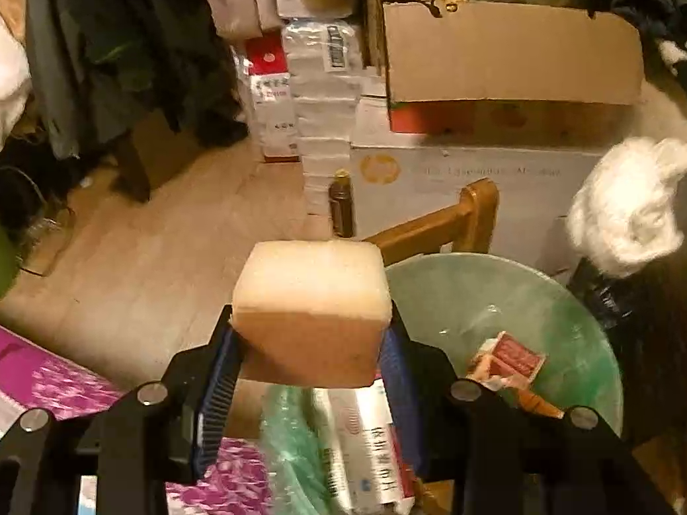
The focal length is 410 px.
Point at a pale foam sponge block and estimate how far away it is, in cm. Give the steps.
Pixel: (312, 305)
Endpoints: (232, 314), (391, 314)
Size in pixels = 391 − 232 = 159 px
Real size ≈ 4.3 cm
Depth = focal length × real size ÷ size in pixels = 410 × 4.3 ÷ 159 = 11.1 cm
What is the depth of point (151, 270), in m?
1.102
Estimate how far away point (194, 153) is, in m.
1.502
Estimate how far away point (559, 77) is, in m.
0.443
